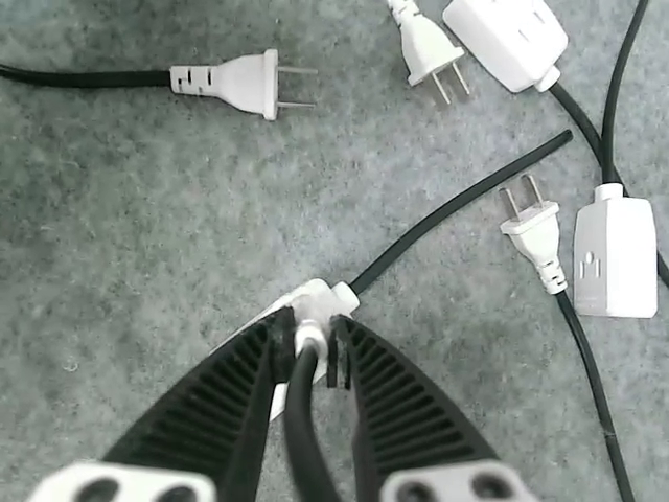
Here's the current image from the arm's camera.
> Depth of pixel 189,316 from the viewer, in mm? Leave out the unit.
171
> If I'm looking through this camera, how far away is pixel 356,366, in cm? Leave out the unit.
11.0
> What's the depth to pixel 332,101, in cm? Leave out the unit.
19.2
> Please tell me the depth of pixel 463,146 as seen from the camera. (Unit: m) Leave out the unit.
0.207
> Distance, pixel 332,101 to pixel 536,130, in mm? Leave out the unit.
97
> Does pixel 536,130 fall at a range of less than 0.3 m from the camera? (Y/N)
Y
